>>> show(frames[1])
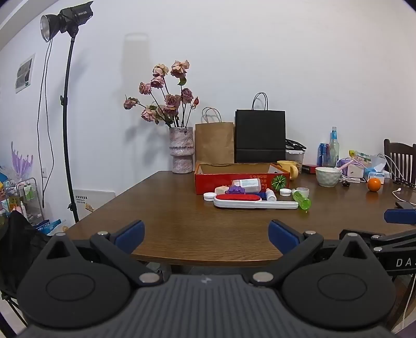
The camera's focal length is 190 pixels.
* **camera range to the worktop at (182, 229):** 416 mm
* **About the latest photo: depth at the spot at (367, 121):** 908 mm
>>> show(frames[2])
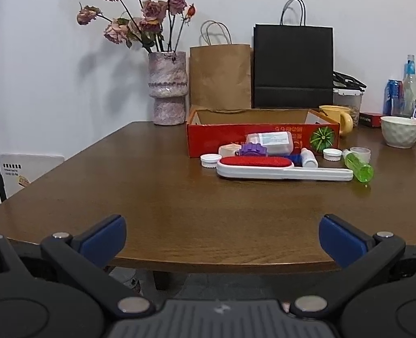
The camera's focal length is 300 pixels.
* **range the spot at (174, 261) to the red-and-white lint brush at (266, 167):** 256 mm
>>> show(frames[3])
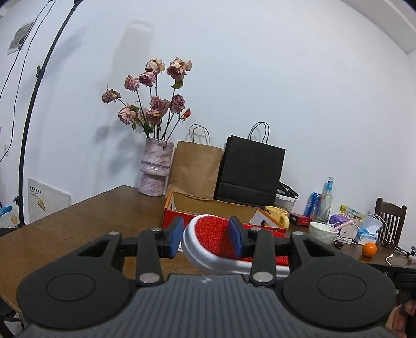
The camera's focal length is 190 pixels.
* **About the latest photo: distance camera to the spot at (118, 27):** 832 mm
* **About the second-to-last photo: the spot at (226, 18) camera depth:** 946 mm
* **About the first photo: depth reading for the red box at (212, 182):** 644 mm
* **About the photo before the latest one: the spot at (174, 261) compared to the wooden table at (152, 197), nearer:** the spot at (174, 261)
